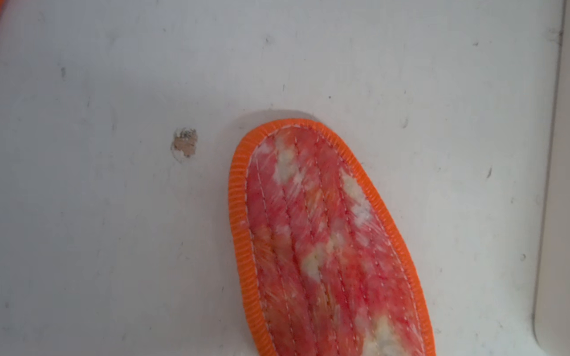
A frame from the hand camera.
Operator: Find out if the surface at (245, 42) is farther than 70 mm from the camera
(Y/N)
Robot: Y
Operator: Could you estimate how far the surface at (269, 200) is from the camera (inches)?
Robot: About 5.0 in from the camera.
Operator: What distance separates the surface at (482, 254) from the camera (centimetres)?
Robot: Around 15.6 cm.
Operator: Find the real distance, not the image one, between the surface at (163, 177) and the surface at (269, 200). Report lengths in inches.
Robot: Best guess: 1.8 in.
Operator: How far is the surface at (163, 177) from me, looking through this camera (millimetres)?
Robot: 129 mm, roughly.
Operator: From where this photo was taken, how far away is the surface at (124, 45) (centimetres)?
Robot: It's 13.1 cm away.
